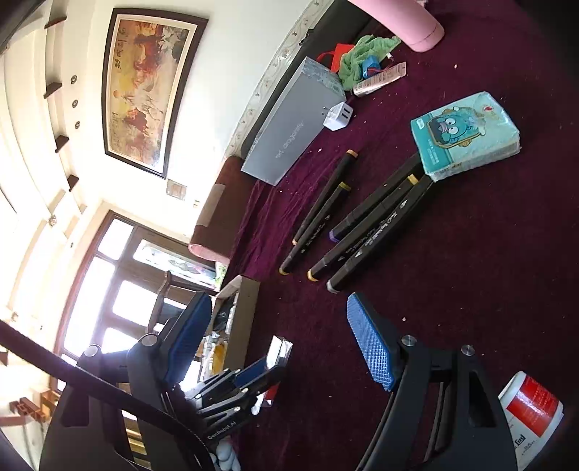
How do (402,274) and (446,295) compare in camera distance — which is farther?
(402,274)

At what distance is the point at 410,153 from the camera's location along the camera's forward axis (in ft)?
0.549

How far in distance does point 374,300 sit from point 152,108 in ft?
7.465

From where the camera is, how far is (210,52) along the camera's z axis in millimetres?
1163

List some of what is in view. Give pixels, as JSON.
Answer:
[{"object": "white-and-red bottle", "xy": [530, 406]}, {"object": "teal tissue pack", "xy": [467, 136]}]

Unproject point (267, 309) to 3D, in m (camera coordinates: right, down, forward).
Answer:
(-0.015, 0.107, 0.323)

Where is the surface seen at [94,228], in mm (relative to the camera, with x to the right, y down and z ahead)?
(-3056, -169, 2785)

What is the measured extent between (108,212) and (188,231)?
5.216ft

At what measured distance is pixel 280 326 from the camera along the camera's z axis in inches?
10.58

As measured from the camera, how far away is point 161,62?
3.932 feet

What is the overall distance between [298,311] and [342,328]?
83 millimetres

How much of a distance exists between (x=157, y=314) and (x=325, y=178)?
1020mm

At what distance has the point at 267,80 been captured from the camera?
1.351 metres

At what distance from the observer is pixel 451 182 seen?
0.390ft

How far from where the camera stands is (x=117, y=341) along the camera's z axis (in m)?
2.191

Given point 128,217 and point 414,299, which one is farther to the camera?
point 128,217

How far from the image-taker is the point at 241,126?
5.657 ft

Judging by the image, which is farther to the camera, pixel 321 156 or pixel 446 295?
pixel 321 156
